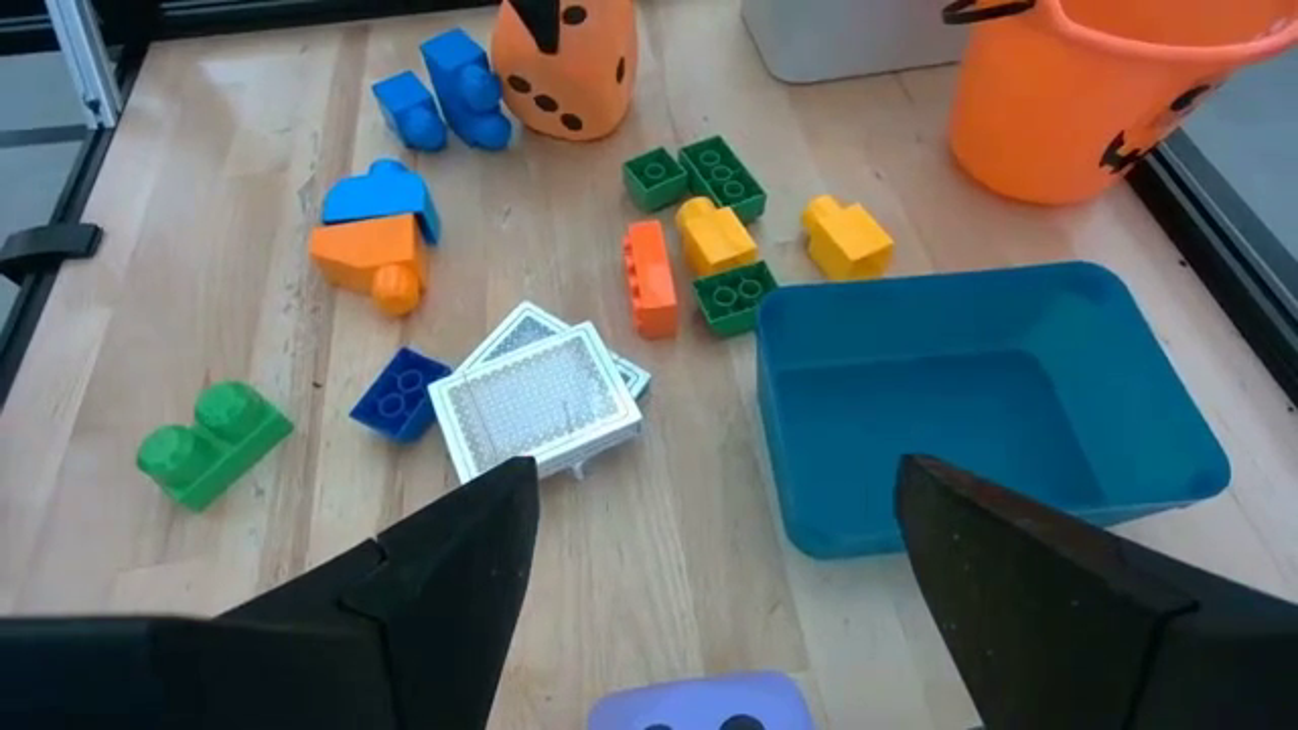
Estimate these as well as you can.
Based on the image, is the small green brick seen at x=656, y=175 less than 20 mm across? Answer yes or no. No.
In image coordinates, is the bucket seen at x=1088, y=71 located right or left of the small green brick seen at x=656, y=175? Right.
